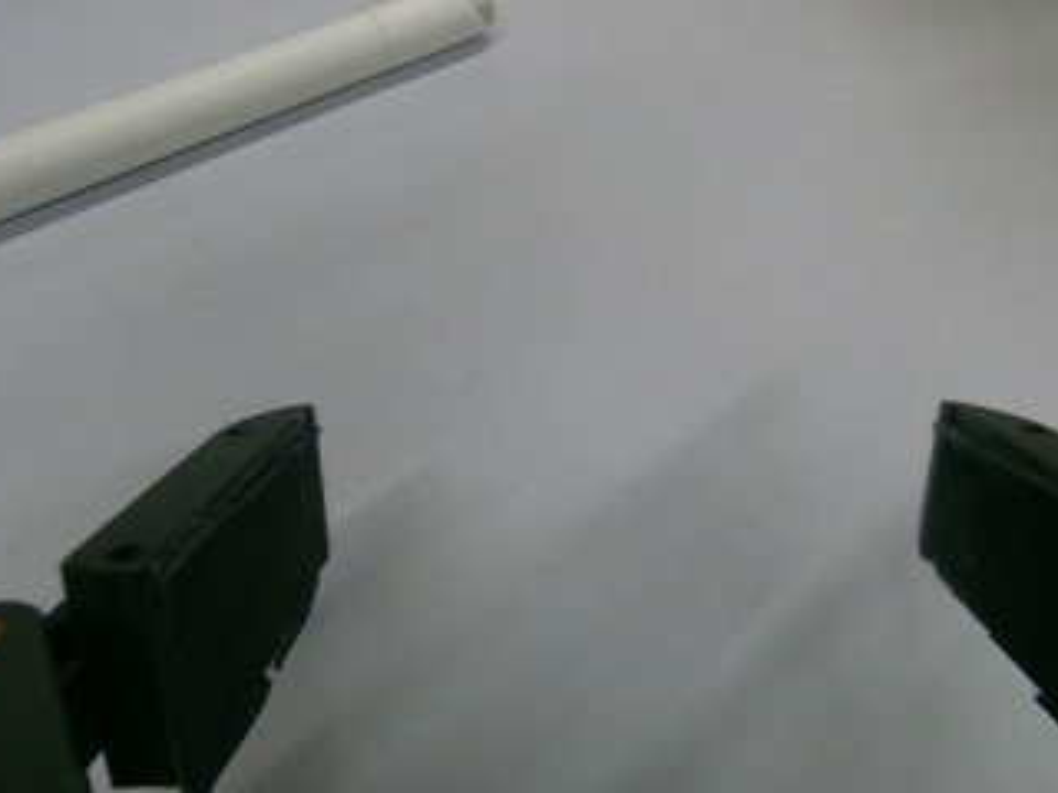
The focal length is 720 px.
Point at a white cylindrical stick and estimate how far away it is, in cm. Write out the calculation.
Location: (1, 176)
Endpoints: (151, 87), (175, 152)
Span in pixels = sqrt((175 - 151)^2 + (152 - 87)^2) = 69 px
Actual span: about 1.3 cm
Depth = focal length * actual span / span in pixels = 720 * 1.3 / 69 = 13.6 cm
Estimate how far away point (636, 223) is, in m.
0.15
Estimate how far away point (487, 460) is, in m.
0.12
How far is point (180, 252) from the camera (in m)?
0.14
